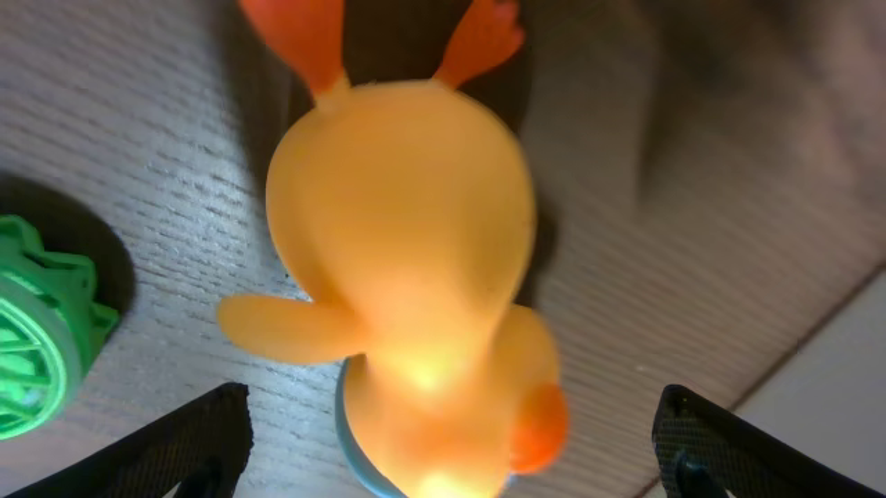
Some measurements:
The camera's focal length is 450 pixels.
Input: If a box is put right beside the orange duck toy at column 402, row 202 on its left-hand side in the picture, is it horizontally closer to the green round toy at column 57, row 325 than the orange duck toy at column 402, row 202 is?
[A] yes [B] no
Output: A
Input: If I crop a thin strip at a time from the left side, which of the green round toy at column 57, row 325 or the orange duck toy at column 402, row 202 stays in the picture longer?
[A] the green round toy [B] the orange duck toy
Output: B
